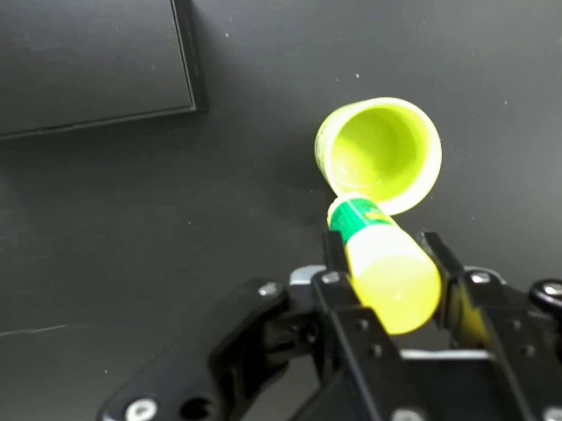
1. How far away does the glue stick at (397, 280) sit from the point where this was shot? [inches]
I'd estimate 5.5 in.
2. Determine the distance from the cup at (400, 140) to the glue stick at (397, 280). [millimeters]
Close to 269 mm.
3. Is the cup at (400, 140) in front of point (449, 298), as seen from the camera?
no
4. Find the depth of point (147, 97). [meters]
About 0.318 m.
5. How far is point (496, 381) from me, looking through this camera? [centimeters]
8.6 cm or so.
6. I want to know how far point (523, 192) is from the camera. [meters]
About 0.418 m from the camera.
